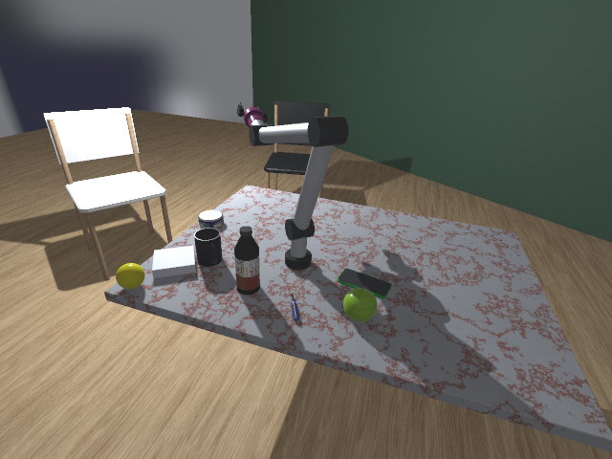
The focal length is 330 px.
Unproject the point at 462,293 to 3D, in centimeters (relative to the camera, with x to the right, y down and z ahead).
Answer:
(43.1, 17.5, 91.7)

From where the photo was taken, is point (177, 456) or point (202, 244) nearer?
point (202, 244)

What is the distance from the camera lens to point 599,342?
1.674 meters

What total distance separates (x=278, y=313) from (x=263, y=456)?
0.664 meters

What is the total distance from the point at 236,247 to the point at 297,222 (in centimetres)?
18.0

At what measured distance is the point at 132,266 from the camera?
84.1 centimetres

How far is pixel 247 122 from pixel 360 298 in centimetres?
69.3

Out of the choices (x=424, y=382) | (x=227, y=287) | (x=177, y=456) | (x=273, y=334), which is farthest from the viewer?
(x=177, y=456)

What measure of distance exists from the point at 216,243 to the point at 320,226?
411 millimetres

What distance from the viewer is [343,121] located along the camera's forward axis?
68.6cm

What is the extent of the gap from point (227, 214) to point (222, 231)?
129mm

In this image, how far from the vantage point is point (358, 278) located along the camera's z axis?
0.936 metres

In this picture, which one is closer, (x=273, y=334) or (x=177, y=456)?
(x=273, y=334)

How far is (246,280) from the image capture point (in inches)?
33.15

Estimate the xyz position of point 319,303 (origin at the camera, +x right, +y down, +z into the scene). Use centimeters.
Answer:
(3.5, 19.0, 85.1)

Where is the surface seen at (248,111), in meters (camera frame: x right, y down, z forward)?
(-0.190, -0.388, 1.091)

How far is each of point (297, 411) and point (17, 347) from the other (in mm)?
1273

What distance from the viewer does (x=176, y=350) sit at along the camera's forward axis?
1503 mm

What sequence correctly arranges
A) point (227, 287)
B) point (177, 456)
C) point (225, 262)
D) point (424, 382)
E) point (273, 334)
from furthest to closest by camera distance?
point (177, 456) → point (225, 262) → point (227, 287) → point (273, 334) → point (424, 382)

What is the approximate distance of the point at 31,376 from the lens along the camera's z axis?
1356 millimetres

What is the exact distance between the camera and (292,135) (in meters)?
0.798

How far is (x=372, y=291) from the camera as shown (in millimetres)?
892

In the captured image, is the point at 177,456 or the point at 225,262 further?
the point at 177,456
